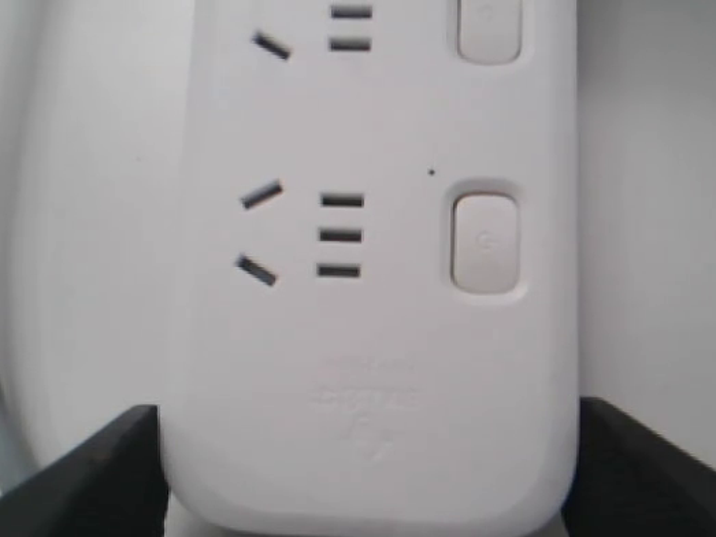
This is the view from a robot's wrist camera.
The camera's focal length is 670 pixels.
What's the along-axis gap between the gripper tips and the switch at pixel column 485, row 218? Roughly is fine. Tell me briefly.
Approx. 1 cm.
Is the switch at pixel column 485, row 218 found on the right side of the jaws from the camera's view? (yes/no)
yes
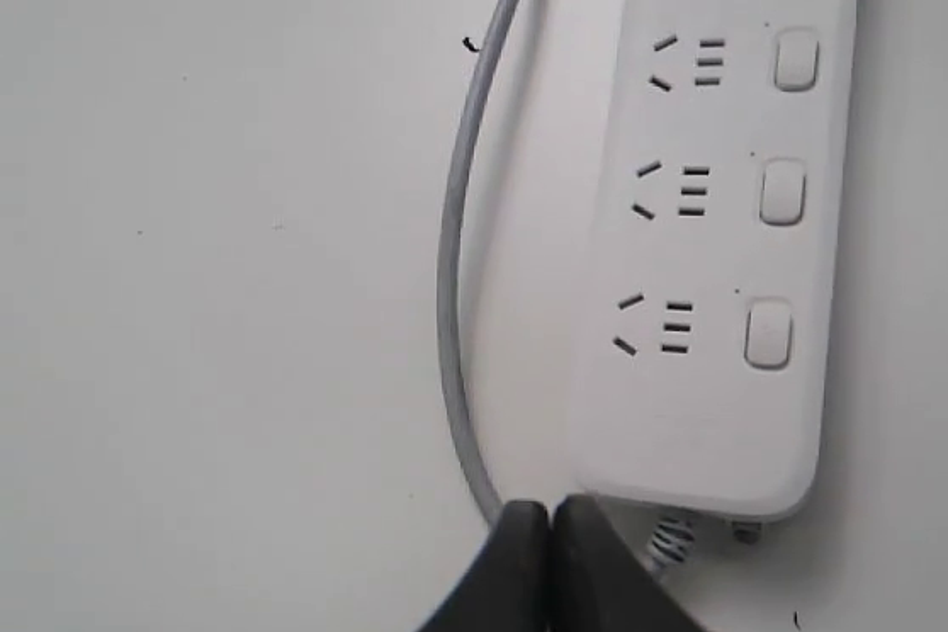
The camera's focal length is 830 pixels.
What's the along-axis gap between the gripper tips and the power strip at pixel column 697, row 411? Roughly is fine. Tell me briefly.
Approx. 11 cm.
Is the switch at pixel column 768, row 349 found on the right side of the jaws from the camera's view? (yes/no)
yes
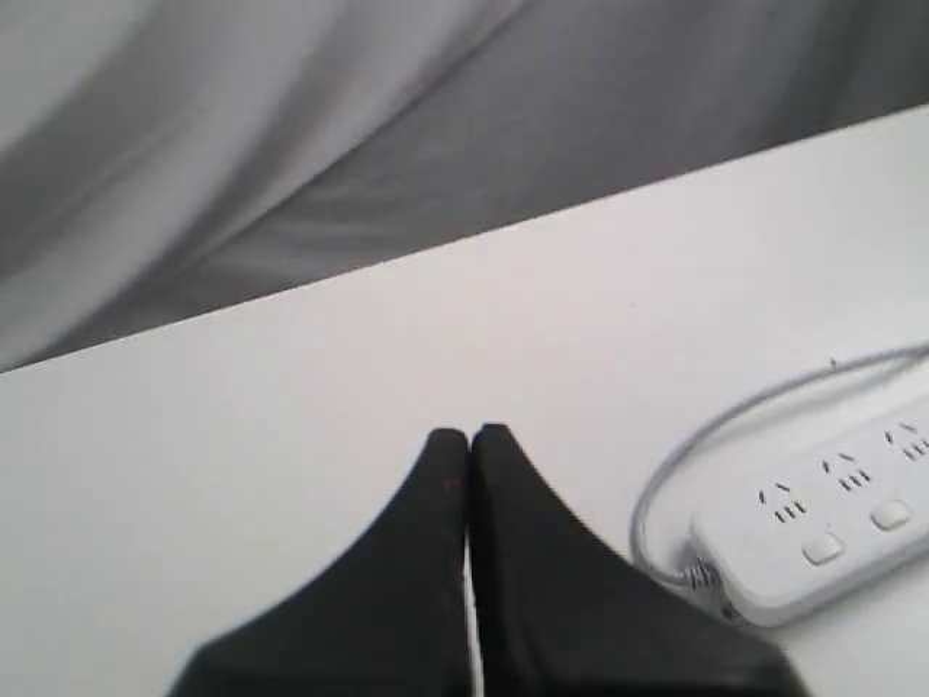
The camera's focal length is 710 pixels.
What's the along-axis gap between the gripper tips and the switch at pixel column 891, row 514? Roughly is fine. Tell me briefly.
Approx. 21 cm.
Is the power strip found on the right side of the jaws from the camera's view? (yes/no)
yes
